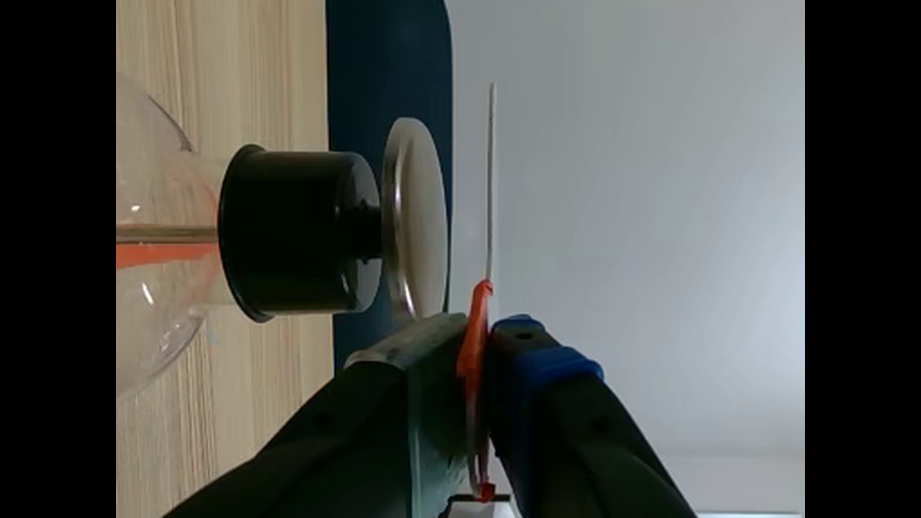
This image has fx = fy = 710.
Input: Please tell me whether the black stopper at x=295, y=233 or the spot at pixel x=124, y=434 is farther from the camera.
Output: The spot at pixel x=124, y=434
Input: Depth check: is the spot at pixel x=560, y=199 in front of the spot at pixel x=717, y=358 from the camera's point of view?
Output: Yep
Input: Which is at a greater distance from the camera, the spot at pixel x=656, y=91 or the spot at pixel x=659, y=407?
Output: The spot at pixel x=659, y=407
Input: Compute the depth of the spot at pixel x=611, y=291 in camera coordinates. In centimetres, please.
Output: 168 cm
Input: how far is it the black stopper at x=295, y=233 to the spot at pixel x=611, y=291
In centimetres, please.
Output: 158 cm
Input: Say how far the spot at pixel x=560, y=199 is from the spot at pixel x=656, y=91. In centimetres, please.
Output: 32 cm
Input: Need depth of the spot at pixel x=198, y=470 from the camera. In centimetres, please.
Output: 36 cm
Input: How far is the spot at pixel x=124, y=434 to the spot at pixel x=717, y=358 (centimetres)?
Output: 181 cm
